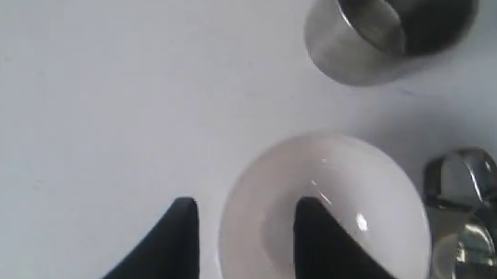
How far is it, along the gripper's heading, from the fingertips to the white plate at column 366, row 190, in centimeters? approx. 15.4 centimeters
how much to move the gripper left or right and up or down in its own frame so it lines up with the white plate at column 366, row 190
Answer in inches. 3.1 inches right / 3.1 inches down
